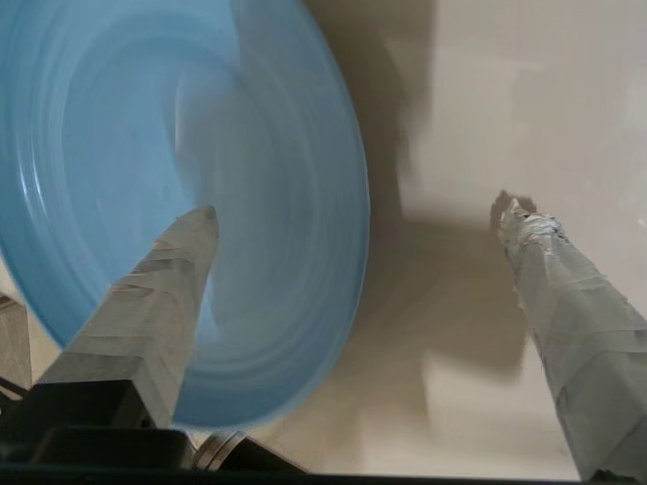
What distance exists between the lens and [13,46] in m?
0.19

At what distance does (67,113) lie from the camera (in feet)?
0.67

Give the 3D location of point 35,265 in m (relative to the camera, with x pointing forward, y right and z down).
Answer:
(0.205, -0.136, 0.011)

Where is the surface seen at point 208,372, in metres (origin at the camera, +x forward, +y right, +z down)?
(0.191, -0.050, 0.057)

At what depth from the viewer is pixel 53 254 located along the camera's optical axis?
0.21 m

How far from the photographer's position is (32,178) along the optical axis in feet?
0.68

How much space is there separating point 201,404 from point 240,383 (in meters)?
0.02

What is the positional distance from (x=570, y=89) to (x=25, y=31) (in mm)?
212

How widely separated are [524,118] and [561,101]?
0.01 metres

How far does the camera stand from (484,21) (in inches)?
4.87

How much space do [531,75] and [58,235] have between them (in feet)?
0.70

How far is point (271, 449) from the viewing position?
8.79 inches

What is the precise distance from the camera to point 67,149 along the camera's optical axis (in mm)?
209

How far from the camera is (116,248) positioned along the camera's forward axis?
20.8cm

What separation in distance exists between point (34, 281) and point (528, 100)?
0.22 meters

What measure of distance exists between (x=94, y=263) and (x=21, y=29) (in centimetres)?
10.5

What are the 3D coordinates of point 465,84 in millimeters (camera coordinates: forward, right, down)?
(131, 43, -48)

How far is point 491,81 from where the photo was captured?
0.13 meters
